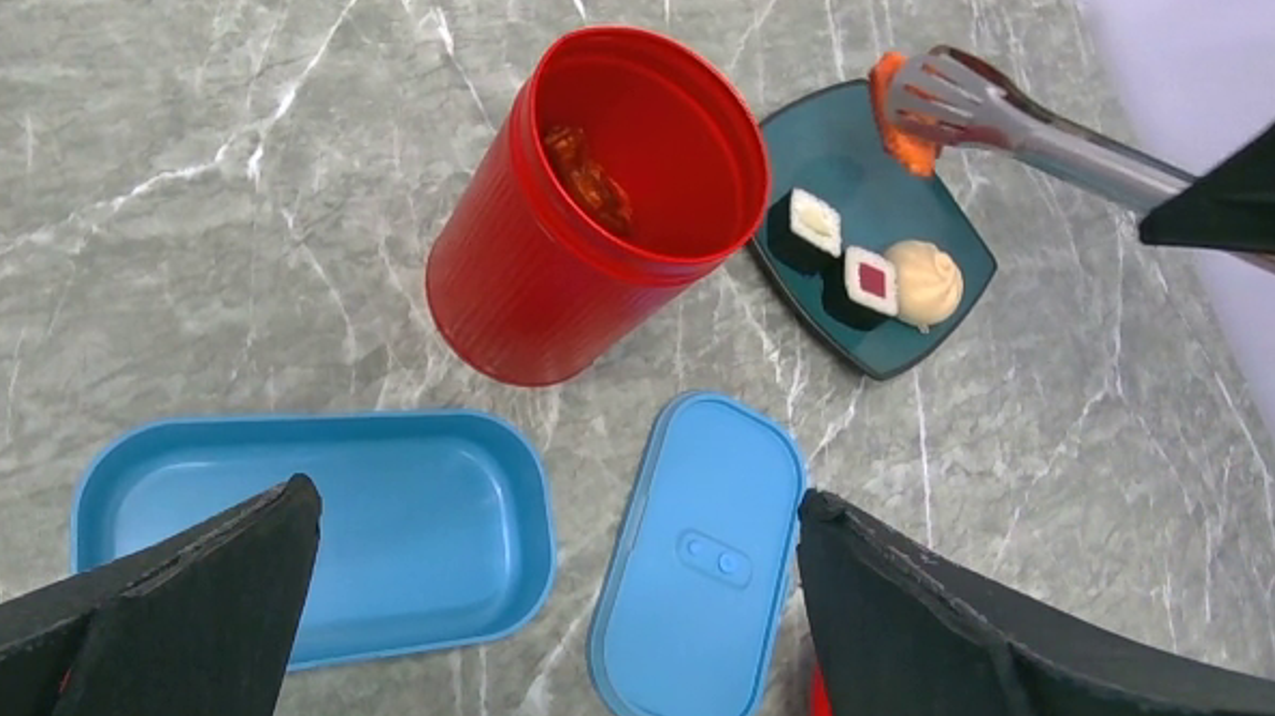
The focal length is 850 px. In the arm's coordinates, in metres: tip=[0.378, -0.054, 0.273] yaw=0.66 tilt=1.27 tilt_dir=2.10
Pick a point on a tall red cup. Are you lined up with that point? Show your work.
Tall red cup: pixel (532, 282)
Going straight down, the gripper lands at: (342, 632)
Error right in the image ≈ 0.047 m
Error up in the image ≈ 0.134 m
Image right, in the arm's axes = (cos(yaw), sin(yaw)) = (cos(0.66), sin(0.66)) = (0.790, 0.613)
Image up, in the arm's axes = (-sin(yaw), cos(yaw)) = (-0.613, 0.790)
Move = error right * image right + error up * image up = 0.047 * (0.790, 0.613) + 0.134 * (-0.613, 0.790) = (-0.045, 0.135) m
Goal = tip + move = (0.378, -0.054) + (-0.045, 0.135) = (0.333, 0.081) m
Length of the move = sqrt((-0.045)^2 + 0.135^2) = 0.142 m
Lined up (within 0.02 m)? 0.142 >= 0.02, so no
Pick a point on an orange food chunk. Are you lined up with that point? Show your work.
Orange food chunk: pixel (919, 153)
Going straight down, the gripper lands at: (342, 632)
Error right in the image ≈ 0.293 m
Error up in the image ≈ 0.288 m
Image right, in the arm's axes = (cos(yaw), sin(yaw)) = (cos(0.66), sin(0.66)) = (0.790, 0.613)
Image up, in the arm's axes = (-sin(yaw), cos(yaw)) = (-0.613, 0.790)
Move = error right * image right + error up * image up = 0.293 * (0.790, 0.613) + 0.288 * (-0.613, 0.790) = (0.055, 0.407) m
Goal = tip + move = (0.378, -0.054) + (0.055, 0.407) = (0.433, 0.353) m
Length of the move = sqrt(0.055^2 + 0.407^2) = 0.411 m
Lined up (within 0.02 m)? 0.411 >= 0.02, so no
